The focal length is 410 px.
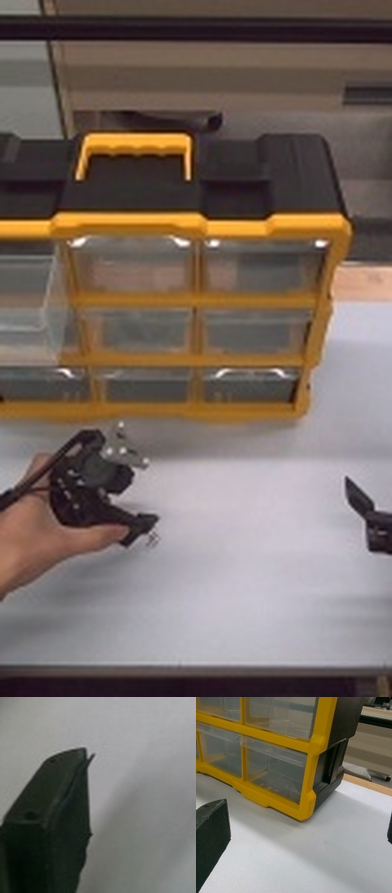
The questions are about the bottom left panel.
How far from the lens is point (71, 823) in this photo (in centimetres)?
8.5

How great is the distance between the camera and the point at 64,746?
0.143m

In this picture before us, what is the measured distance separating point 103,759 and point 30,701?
0.112 ft

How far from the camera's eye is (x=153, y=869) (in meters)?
0.133

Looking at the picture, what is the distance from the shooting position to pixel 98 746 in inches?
5.57

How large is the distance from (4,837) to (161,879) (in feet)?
0.239

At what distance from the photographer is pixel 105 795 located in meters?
0.139

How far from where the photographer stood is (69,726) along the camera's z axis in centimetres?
14.4

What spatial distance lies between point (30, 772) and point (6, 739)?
0.050ft

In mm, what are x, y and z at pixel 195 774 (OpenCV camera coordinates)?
(33, -7, 136)

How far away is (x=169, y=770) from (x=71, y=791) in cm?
6.1

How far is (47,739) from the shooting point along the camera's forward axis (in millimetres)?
144

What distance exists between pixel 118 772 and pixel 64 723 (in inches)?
1.03

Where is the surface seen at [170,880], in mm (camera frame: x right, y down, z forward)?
(24, 28, 132)

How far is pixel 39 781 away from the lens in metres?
0.086

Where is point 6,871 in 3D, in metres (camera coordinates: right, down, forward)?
(-0.014, 0.012, 0.066)

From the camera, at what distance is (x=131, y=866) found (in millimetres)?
134
